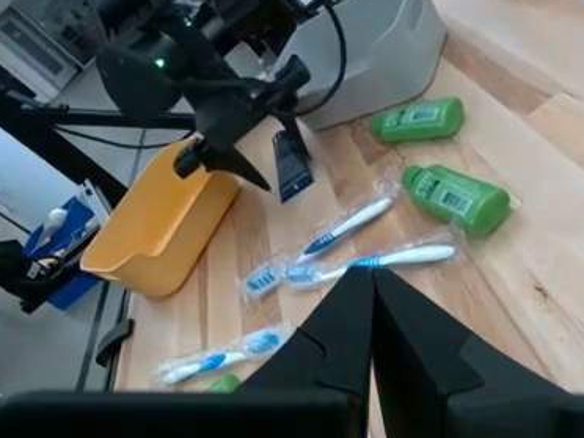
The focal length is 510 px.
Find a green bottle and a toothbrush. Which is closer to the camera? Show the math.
Green bottle: pixel (467, 201), depth ~ 36.1 cm
Toothbrush: pixel (306, 277), depth ~ 44.9 cm
Comparison: 36.1 < 44.9
Answer: green bottle
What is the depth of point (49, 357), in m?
2.834
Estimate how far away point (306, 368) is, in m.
0.063
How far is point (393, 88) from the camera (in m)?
0.539
